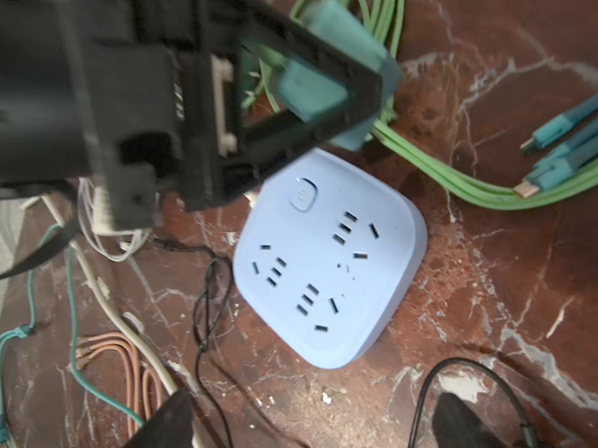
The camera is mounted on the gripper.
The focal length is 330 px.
Operator: Work out how far point (266, 238) is from the camera's viewpoint. Tell me briefly.
Robot: The camera is 201 mm from point (266, 238).
Operator: Looking from the camera, how much further away is point (151, 345) than point (355, 6)? Tell me briefly.
Robot: Roughly 87 mm farther from the camera.
Operator: 100 mm — is point (324, 389) closer than that to the camera?
Robot: no
Operator: So how far away from us is point (306, 230) in this picture? Tell me briefly.
Robot: The depth is 186 mm.
Operator: Please compute the straight-line distance between point (324, 389) and point (266, 238). Tell me briefly.
Robot: Best guess: 94 mm.
Operator: How far is point (427, 40) from where the picture was taken? Tell me briefly.
Robot: The depth is 187 mm.
Operator: What distance separates point (151, 345) from point (355, 6)? Tell me briefly.
Robot: It's about 298 mm.
Operator: camera to point (409, 407) distance pls
Tell me briefly.
Robot: Roughly 180 mm from the viewpoint.
